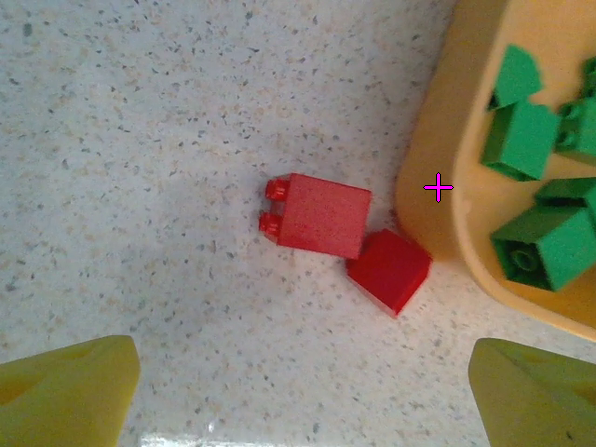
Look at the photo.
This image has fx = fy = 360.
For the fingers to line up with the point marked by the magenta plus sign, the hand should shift 56 millimetres to the right.
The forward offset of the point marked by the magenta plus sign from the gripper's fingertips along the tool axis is 74 millimetres.
